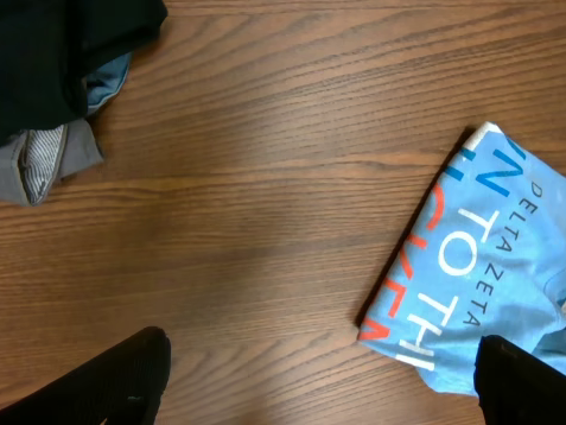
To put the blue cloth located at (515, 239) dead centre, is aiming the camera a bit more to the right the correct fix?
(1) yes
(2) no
1

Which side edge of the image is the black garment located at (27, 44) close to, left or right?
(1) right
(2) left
2

